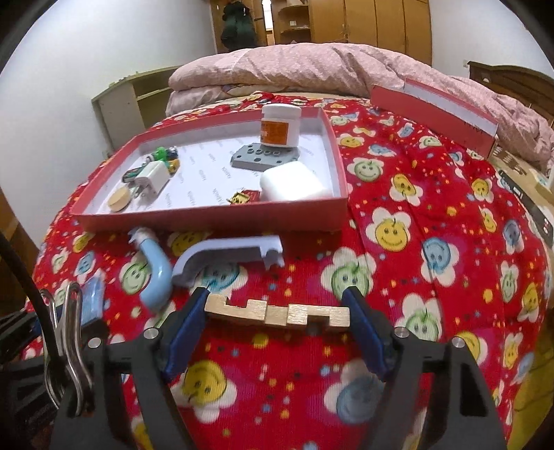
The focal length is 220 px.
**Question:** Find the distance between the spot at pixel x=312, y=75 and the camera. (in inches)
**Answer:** ~22.7 inches

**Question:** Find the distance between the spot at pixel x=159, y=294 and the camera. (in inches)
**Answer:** ~4.4 inches

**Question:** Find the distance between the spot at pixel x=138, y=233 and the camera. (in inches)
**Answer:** ~5.5 inches

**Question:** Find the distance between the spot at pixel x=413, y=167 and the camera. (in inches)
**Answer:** ~7.2 inches

